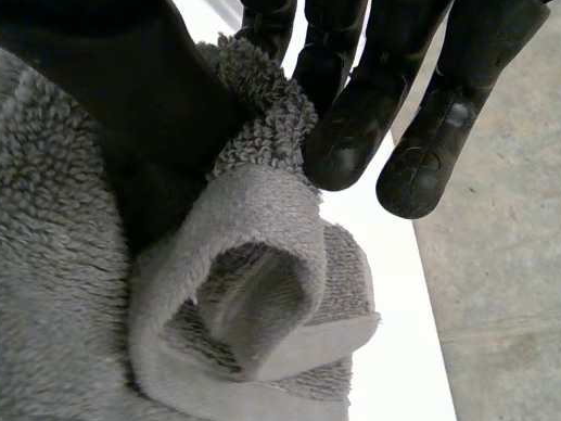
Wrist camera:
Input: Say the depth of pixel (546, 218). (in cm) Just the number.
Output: 59.5
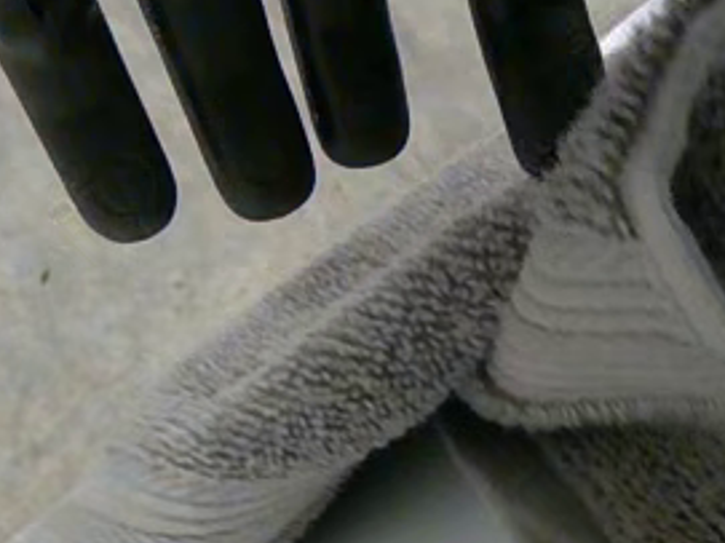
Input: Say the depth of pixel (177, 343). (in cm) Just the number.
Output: 62.0
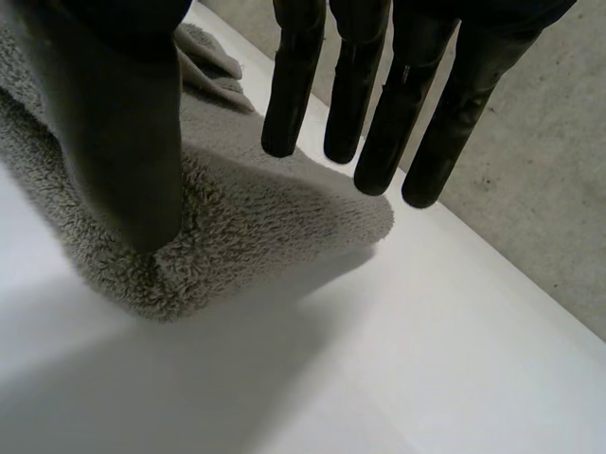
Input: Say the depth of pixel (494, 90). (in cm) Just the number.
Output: 60.3
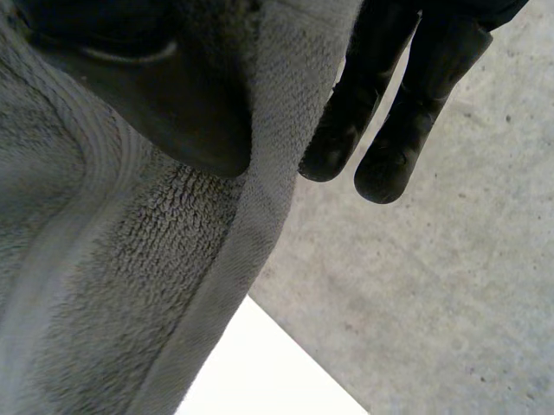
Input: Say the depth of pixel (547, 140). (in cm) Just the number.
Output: 57.2
